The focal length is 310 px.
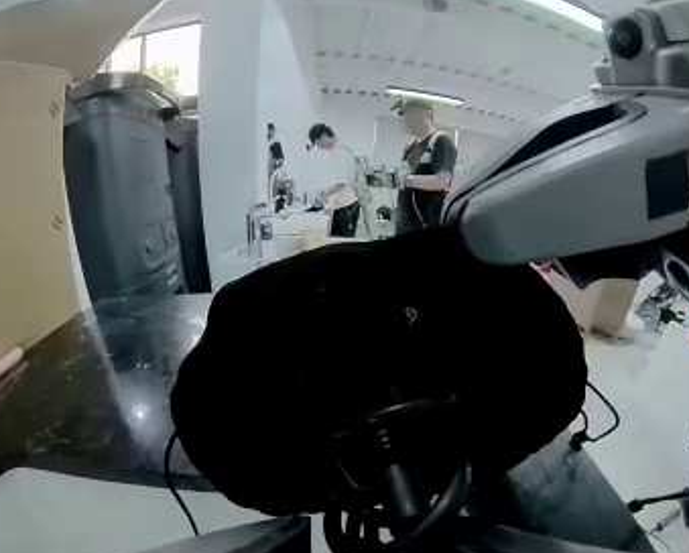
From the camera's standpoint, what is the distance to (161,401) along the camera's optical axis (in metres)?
0.180

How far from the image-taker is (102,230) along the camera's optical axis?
2.380ft

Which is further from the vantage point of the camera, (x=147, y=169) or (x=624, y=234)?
(x=147, y=169)

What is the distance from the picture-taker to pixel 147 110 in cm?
87.9

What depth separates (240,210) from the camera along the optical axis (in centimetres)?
128.2

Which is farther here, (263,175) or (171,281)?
(263,175)

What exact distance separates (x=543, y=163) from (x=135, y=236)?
39.29 inches

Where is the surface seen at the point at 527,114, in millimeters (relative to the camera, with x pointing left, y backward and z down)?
(-2600, -4119, -2537)

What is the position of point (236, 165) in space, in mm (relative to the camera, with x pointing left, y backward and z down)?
(428, -1238, -458)

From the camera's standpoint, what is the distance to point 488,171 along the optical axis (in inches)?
4.37

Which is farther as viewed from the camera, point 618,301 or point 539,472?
point 618,301

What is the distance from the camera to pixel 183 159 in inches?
50.34

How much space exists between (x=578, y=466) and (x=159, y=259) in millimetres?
1114

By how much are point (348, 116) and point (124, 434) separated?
563.4cm

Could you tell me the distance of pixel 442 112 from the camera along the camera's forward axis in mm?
4331

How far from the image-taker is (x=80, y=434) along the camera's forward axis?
5.60 inches

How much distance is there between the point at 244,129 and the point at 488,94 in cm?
429.9
